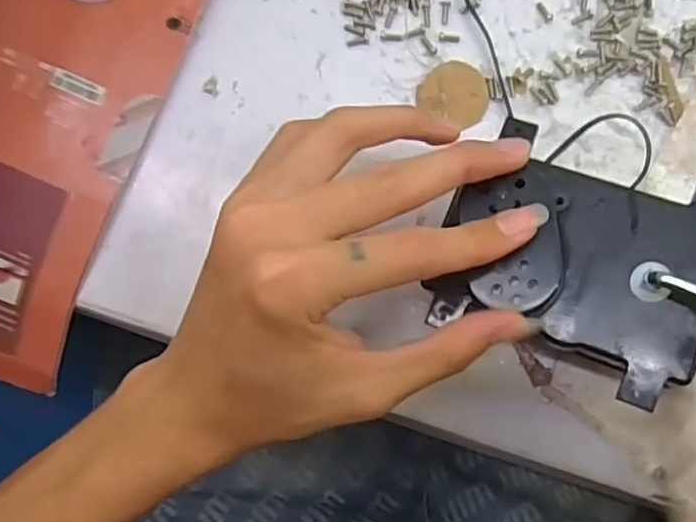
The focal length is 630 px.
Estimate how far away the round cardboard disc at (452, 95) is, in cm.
26.8
